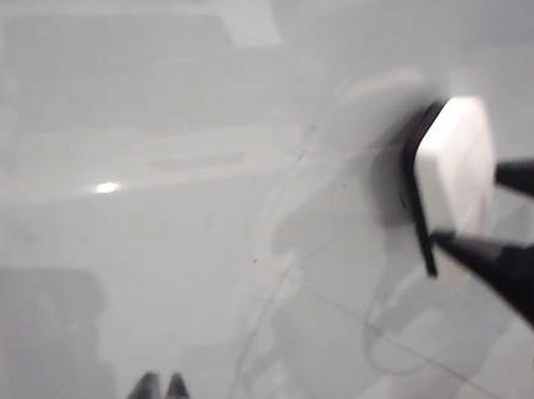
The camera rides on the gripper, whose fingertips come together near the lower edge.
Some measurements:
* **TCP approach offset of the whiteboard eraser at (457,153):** 9.0 inches
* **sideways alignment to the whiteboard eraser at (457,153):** right 5.8 inches
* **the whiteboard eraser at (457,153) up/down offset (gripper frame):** down 2.7 inches
